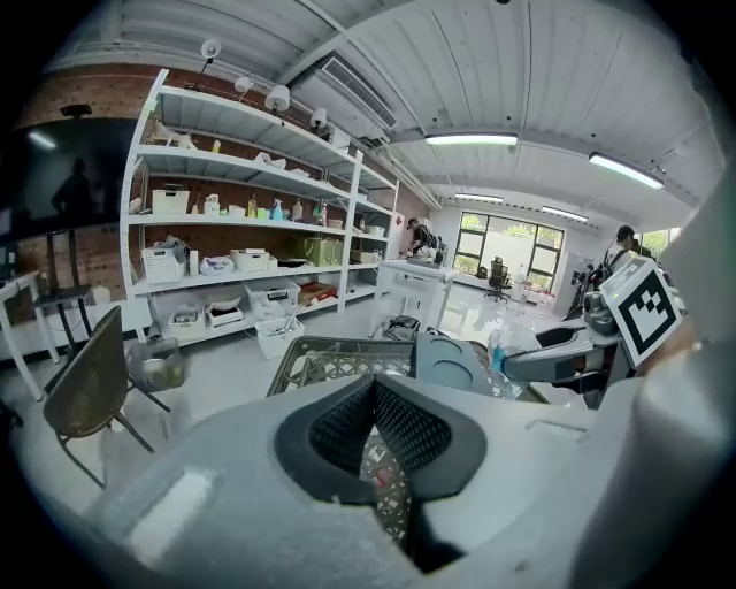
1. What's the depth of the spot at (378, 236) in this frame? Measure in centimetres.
251.2 cm or so.
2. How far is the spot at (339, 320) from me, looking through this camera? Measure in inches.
It's about 78.3 in away.
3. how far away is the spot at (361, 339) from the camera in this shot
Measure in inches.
Maybe 19.7 in.
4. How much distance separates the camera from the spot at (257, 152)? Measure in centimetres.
Somewhere near 130.6 cm.
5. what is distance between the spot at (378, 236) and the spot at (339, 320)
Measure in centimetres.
Somewhere around 135.8 cm.
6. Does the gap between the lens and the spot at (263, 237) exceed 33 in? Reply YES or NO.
YES
